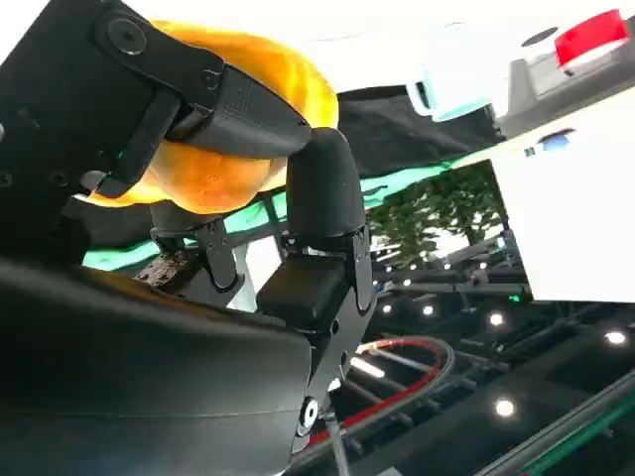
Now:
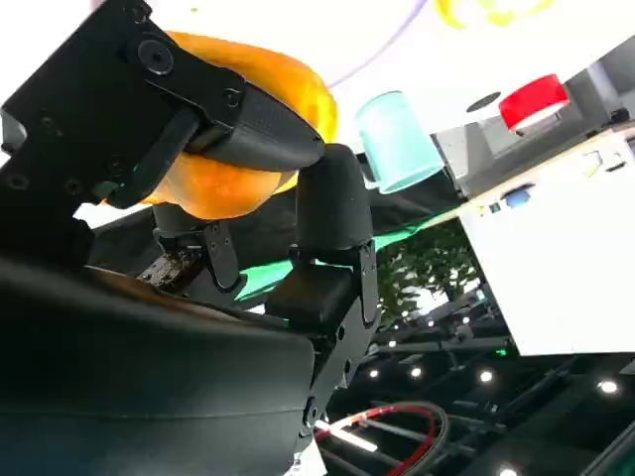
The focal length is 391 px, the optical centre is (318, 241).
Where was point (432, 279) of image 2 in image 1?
[454, 221]
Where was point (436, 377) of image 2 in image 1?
[446, 316]
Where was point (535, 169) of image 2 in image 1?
[579, 112]
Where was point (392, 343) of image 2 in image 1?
[407, 282]
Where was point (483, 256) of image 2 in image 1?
[509, 203]
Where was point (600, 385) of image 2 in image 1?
[608, 335]
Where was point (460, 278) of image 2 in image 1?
[483, 222]
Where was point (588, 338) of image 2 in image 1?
[604, 288]
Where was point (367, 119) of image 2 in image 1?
[429, 49]
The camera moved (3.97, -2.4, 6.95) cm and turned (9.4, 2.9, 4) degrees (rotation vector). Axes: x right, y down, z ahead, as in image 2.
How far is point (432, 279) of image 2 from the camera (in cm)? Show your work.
Same point in image 1: (454, 221)
Lens distortion: small
Without the rotation = (454, 221) rotated by (-9.4, -2.9, -4) degrees = (433, 276)
Parallax in y = 276 − 279 = -3 px, too small to triangulate
Estimated depth ≈ 463.9 cm
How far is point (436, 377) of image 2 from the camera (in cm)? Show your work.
Same point in image 1: (446, 316)
Lens distortion: small
Without the rotation = (446, 316) rotated by (-9.4, -2.9, -4) degrees = (437, 375)
Parallax in y = 375 − 377 = -2 px, too small to triangulate
Estimated depth ≈ 553.0 cm
